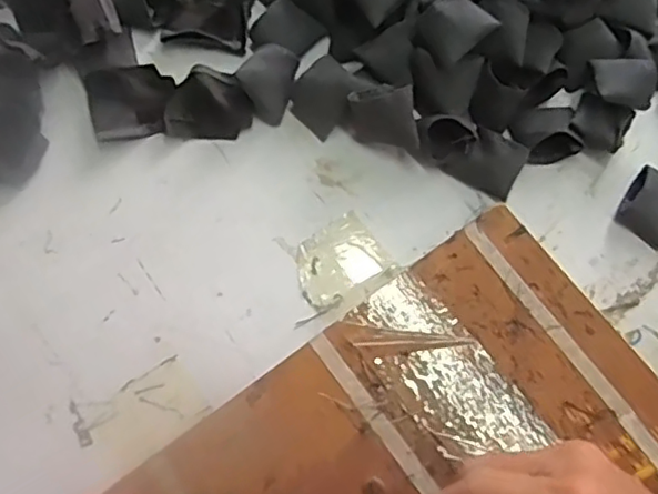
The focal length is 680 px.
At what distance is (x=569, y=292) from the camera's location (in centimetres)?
37.5

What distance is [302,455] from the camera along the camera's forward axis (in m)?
0.357

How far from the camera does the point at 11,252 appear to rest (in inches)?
16.45

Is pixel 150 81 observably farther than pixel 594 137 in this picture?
Yes

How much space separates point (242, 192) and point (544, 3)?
217mm

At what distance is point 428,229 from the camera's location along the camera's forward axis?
40.7 cm

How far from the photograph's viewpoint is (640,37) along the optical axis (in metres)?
0.416

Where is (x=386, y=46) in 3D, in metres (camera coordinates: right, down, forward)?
(0.037, -0.125, 0.419)

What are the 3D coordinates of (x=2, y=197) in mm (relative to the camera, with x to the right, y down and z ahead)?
(-192, -30, 429)

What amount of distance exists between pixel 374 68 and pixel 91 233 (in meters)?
0.196

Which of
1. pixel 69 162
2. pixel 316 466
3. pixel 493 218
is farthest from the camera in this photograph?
pixel 69 162

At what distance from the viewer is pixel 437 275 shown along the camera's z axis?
38.4 centimetres

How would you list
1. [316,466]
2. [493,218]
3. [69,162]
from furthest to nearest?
[69,162]
[493,218]
[316,466]

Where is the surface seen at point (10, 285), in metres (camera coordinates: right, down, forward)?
(-0.179, 0.022, 0.411)

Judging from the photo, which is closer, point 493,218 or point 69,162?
point 493,218

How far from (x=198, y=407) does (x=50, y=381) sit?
0.081 meters

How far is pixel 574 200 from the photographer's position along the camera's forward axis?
40.7 cm

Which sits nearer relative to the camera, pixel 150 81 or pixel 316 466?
pixel 316 466

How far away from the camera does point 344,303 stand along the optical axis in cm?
39.4

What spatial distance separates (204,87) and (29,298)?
0.522ft

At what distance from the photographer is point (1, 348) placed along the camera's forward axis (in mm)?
398

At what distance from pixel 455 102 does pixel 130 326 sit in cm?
23.0

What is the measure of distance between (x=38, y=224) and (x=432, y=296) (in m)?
0.236
